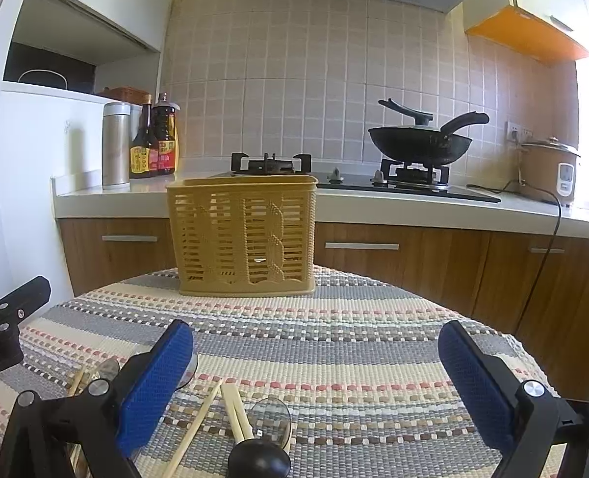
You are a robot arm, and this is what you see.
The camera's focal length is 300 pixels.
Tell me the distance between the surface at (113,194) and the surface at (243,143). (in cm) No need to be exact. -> 63
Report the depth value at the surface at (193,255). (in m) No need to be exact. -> 0.37
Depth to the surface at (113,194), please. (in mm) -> 535
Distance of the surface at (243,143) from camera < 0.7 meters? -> No.
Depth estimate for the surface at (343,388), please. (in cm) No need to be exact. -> 23
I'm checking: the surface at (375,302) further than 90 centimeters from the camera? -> No.
